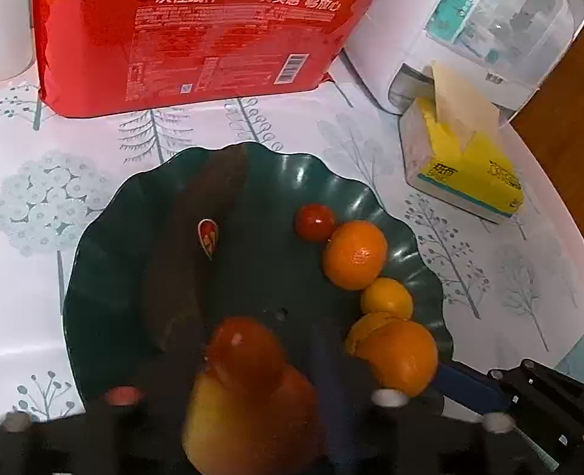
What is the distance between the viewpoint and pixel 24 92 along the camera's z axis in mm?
245

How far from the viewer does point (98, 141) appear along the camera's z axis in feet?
0.812

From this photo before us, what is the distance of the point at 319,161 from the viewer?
0.900 ft

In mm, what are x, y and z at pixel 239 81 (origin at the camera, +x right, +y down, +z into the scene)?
(-44, -136, 301)

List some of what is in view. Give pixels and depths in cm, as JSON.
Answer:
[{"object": "red tomato", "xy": [245, 357], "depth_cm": 10.8}, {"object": "white box", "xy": [482, 6], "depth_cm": 34.5}, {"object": "dark green scalloped plate", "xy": [109, 283], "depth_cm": 18.2}, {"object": "yellow tissue pack", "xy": [463, 163], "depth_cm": 31.7}, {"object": "apple", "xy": [246, 435], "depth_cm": 12.7}]

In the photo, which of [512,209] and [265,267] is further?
[512,209]

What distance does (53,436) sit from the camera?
6.2cm

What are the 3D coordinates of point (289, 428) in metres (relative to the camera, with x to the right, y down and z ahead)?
(0.001, 0.075, 0.132)

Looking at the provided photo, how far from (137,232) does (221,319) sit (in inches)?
2.80

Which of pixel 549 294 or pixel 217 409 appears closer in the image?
pixel 217 409

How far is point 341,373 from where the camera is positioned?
0.093 m

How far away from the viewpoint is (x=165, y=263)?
0.183 metres

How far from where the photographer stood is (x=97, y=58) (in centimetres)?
20.4

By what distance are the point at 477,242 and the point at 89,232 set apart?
340 mm

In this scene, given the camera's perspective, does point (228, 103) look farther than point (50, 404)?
Yes

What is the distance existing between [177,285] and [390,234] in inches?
6.47

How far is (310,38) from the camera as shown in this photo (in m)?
0.286

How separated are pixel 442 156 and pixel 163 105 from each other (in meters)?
0.250
